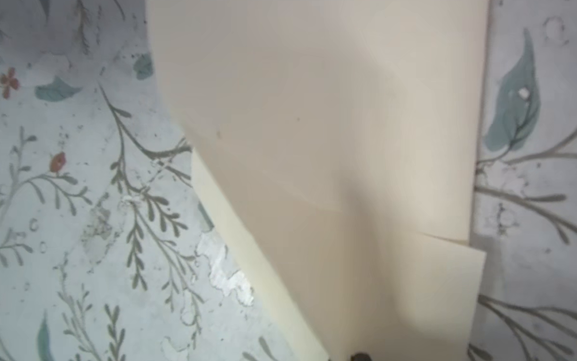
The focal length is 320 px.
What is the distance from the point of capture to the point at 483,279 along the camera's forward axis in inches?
3.20

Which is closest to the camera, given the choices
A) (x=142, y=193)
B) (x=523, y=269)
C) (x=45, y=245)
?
(x=523, y=269)

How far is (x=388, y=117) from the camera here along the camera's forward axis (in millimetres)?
95

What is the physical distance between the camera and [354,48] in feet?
0.331

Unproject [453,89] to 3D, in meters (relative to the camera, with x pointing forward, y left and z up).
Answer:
(0.087, -0.049, 0.025)

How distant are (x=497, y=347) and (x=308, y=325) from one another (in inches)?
2.27

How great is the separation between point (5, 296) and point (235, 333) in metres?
0.130

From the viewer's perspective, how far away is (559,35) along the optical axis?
76 millimetres

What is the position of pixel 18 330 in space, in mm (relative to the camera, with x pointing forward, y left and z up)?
(177, 122, -66)

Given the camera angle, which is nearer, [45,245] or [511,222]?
[511,222]

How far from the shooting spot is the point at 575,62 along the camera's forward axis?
7.3 cm

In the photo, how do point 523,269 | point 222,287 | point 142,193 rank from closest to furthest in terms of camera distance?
point 523,269
point 222,287
point 142,193

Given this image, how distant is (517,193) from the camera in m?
0.078

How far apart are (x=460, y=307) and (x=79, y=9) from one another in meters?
0.197

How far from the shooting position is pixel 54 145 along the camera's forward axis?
17.3 centimetres

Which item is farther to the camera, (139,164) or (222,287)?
(139,164)

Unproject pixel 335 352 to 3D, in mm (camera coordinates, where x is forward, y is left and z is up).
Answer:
(100, -16, -51)

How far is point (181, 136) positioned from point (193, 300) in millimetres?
59

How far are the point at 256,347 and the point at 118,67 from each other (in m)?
0.123

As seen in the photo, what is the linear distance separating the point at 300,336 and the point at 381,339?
0.091ft

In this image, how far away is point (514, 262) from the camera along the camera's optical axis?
7.8 cm

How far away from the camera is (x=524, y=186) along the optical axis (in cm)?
7.8
